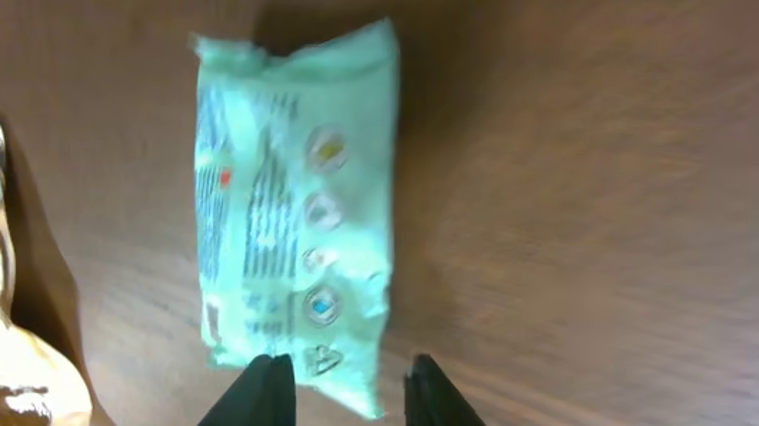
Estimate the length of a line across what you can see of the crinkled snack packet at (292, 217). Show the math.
Physical span ~ 6.1 cm
Endpoints: (197, 217), (391, 219)
Span in pixels = sqrt((391 - 197)**2 + (219 - 217)**2) = 194 px
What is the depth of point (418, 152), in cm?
15.1
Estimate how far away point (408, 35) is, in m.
0.144
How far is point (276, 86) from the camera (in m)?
0.133
